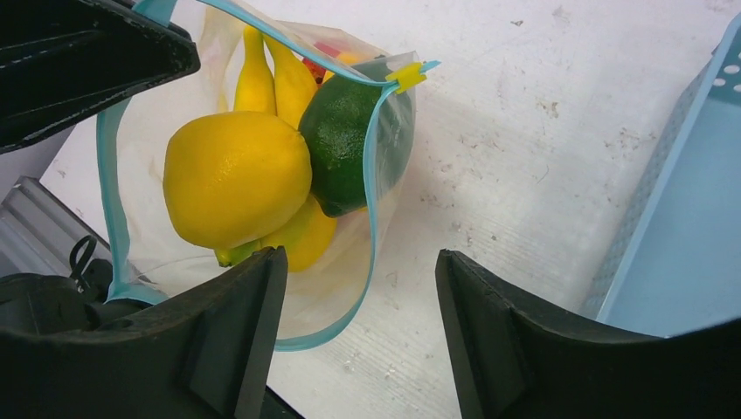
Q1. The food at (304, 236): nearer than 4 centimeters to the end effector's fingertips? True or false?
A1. False.

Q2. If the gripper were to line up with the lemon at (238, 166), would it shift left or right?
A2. Left.

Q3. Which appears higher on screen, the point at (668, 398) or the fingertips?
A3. The fingertips.

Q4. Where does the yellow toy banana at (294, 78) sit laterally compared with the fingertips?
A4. 5.1 centimeters to the left.

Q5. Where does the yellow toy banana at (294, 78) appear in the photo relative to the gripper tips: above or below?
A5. Above.

